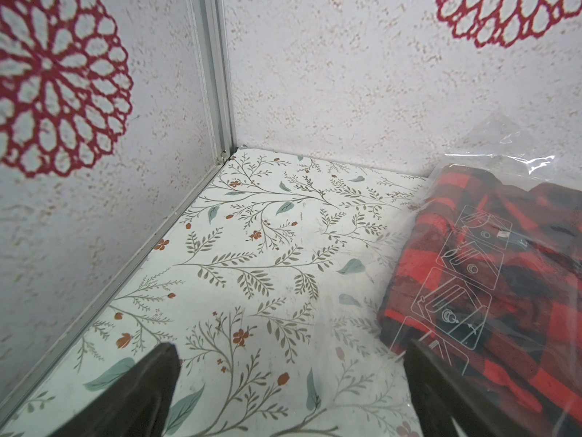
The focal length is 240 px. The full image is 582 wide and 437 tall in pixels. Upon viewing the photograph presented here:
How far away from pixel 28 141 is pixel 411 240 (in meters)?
0.361

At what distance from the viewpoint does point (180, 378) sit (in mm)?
88

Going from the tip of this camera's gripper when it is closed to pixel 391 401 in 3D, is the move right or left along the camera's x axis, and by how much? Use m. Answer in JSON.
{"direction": "right", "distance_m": 0.070}

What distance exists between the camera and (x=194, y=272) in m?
0.254

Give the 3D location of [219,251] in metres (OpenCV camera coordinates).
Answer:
(-0.079, 0.035, 0.273)

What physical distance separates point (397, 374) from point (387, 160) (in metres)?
0.316

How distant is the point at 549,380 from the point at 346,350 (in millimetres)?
135

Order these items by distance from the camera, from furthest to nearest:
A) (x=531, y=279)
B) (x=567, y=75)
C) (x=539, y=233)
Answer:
1. (x=567, y=75)
2. (x=539, y=233)
3. (x=531, y=279)

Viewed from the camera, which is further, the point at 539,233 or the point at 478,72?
the point at 478,72

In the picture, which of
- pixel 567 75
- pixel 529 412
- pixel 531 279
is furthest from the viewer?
pixel 567 75

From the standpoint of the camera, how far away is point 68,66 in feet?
0.741

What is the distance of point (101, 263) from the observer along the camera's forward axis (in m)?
0.287

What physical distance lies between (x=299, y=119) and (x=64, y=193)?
1.046 feet

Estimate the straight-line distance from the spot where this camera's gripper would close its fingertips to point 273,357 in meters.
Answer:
0.116

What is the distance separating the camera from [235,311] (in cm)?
22.4

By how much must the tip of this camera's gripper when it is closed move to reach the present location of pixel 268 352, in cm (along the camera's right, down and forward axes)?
(-2.1, 5.2, 10.4)

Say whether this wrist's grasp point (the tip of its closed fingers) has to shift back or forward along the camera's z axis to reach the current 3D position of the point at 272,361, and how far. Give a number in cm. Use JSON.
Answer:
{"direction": "forward", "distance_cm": 9.9}

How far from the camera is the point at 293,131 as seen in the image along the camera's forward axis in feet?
1.402

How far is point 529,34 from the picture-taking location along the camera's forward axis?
0.277 m

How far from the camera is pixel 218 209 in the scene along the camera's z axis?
32.3 cm

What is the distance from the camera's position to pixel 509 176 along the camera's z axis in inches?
14.68

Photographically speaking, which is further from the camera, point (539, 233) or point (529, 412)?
point (539, 233)

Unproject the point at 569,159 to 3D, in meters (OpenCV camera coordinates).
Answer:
(0.403, -0.080, 0.341)

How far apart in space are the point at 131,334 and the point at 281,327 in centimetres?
12.6

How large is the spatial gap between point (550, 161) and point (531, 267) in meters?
0.236

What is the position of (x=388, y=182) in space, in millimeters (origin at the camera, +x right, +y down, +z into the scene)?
(147, -51, 363)

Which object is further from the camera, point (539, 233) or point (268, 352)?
point (539, 233)
